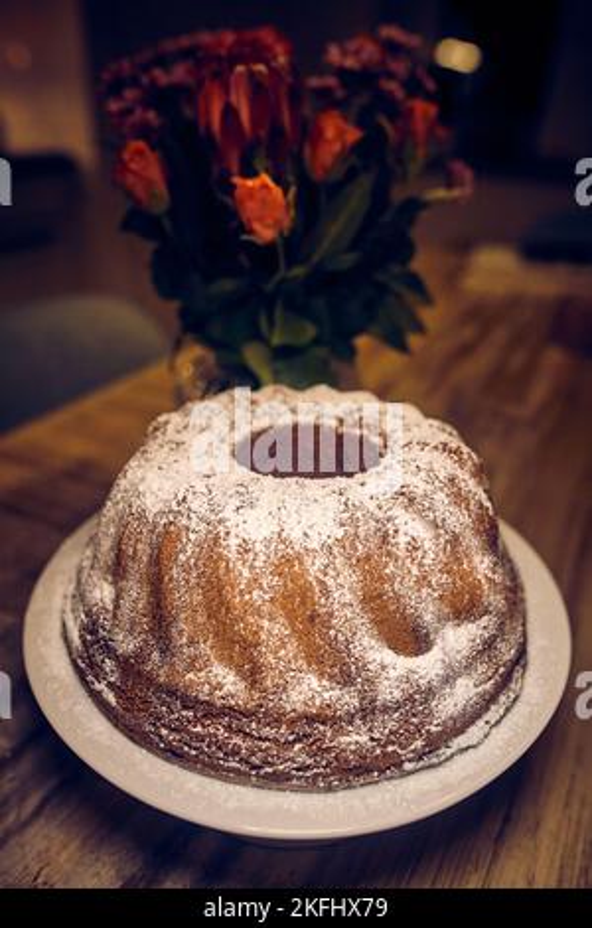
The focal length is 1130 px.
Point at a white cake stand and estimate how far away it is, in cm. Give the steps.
Pixel: (281, 802)
Edge pixels: (48, 719), (541, 731)
Span in pixels = √((541 − 48)² + (731 − 719)²) = 493 px
Physical span ≈ 28.3 cm
Distance = focal length × physical span ÷ span in pixels = 1130 × 28.3 ÷ 493 = 64.9 cm
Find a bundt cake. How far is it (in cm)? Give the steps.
Pixel: (300, 593)
Edge pixels: (75, 581), (521, 609)
Span in pixels = √((521 − 75)² + (609 − 581)²) = 447 px
Physical span ≈ 26.5 cm
Distance = focal length × physical span ÷ span in pixels = 1130 × 26.5 ÷ 447 = 67.0 cm
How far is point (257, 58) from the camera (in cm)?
73.6
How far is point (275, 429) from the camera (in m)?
0.739
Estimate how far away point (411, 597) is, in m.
0.673
